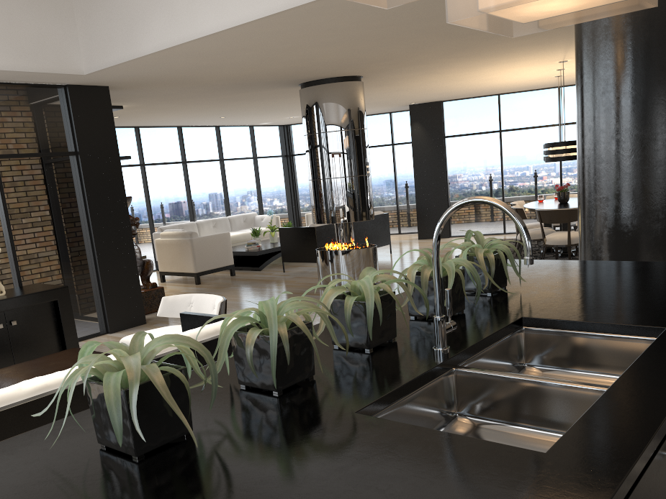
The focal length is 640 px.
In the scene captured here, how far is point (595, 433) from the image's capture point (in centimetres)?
113

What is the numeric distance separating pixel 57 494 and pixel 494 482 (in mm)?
757

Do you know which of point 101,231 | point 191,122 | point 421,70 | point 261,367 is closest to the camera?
point 261,367

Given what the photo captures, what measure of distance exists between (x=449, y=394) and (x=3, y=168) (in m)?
6.12

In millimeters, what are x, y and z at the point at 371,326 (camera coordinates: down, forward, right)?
(209, 1723, 106)

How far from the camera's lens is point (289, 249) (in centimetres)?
1045

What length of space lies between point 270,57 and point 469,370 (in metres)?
5.38

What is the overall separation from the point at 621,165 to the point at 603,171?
10cm

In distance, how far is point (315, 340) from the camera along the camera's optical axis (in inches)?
77.7

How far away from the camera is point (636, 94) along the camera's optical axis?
141 inches

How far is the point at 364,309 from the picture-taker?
1.77 metres

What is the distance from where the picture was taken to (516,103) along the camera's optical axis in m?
12.5

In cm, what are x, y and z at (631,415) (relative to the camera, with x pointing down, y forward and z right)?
(32, 120, 58)

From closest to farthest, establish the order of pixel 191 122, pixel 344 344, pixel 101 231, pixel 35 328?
pixel 344 344
pixel 35 328
pixel 101 231
pixel 191 122

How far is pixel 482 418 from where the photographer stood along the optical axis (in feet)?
5.38

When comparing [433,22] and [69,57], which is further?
[69,57]

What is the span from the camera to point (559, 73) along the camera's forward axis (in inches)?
401

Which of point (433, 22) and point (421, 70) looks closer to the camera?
point (433, 22)

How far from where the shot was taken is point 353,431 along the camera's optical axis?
1.25m

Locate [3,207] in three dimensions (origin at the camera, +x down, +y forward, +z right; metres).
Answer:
(-0.41, 6.40, -3.28)

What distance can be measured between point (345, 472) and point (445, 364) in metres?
0.63

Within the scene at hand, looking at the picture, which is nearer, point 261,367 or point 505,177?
point 261,367

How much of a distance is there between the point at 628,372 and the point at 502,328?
51 cm
